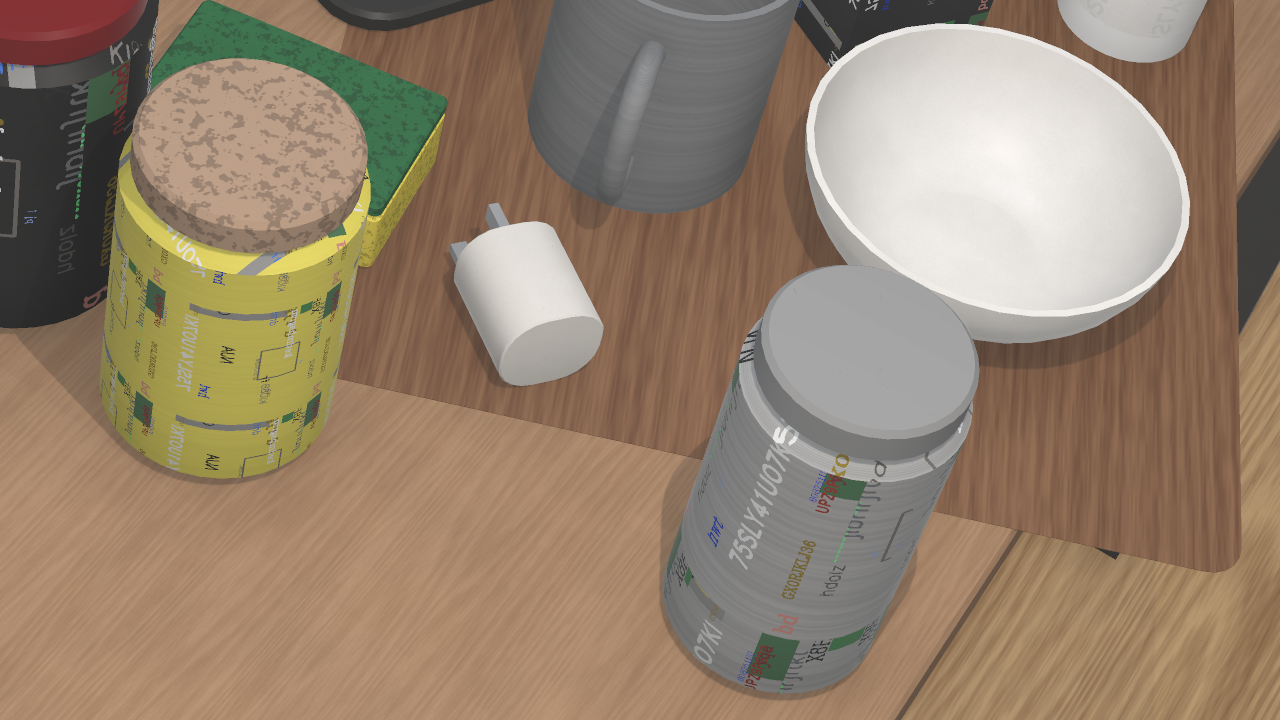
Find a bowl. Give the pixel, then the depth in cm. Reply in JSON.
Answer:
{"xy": [995, 178], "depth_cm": 119.2}

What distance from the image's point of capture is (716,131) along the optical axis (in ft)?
3.684

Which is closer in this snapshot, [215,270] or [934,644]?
[215,270]

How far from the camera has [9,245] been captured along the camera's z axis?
1.012 meters

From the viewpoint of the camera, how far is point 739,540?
3.157 feet

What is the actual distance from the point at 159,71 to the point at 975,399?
330mm

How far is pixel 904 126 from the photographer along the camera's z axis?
1184 millimetres

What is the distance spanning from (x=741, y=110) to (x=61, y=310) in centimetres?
26.6

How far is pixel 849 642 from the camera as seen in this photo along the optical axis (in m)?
0.998

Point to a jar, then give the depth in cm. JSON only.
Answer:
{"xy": [819, 477], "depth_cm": 92.2}

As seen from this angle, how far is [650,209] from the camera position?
114.8cm

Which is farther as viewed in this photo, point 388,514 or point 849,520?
point 388,514

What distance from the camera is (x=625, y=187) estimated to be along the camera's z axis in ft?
3.675

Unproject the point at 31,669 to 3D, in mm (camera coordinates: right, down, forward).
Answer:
(-199, 101, 967)

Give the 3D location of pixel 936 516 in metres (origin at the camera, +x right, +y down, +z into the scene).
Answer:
(0.108, 0.057, 1.082)

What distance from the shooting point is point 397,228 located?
3.673 feet

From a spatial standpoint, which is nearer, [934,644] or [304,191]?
[304,191]

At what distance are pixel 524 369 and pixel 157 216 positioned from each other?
0.586ft

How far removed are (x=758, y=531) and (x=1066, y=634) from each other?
118.0 cm
